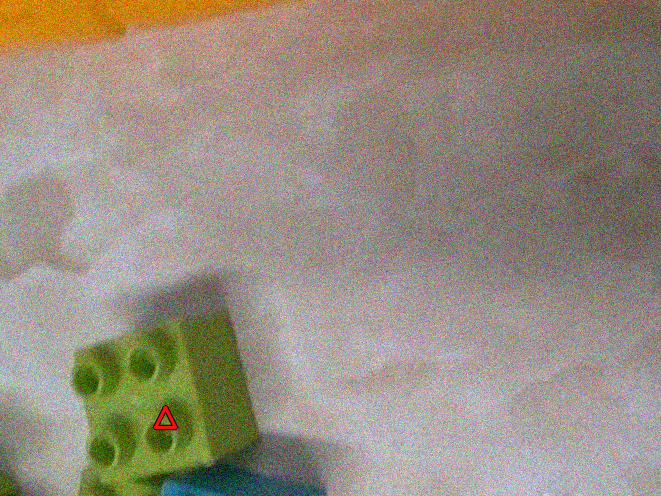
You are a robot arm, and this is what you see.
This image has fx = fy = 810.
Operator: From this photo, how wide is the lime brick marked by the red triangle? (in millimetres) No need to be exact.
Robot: 36 mm.
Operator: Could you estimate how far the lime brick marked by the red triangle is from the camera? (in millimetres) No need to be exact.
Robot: 172 mm.
